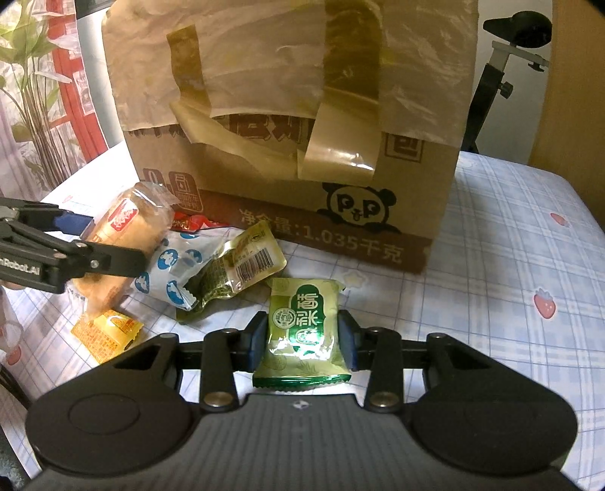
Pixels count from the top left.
far object the red wrapper at x=189, y=223 vs the blue-white packet at x=170, y=272 ... The red wrapper
range to the olive foil packet at x=238, y=264 ... 19 cm
the green pastry packet at x=304, y=321 compared to the checked tablecloth at x=511, y=246, nearer ... The green pastry packet
the orange packet at x=108, y=334 range from camera ... 15 cm
the spot at pixel x=96, y=353 depth ... 14 cm
Distance (the red wrapper at x=189, y=223, the green pastry packet at x=304, y=321) ... 15 cm
camera depth of the spot at pixel x=447, y=284 ... 18 cm
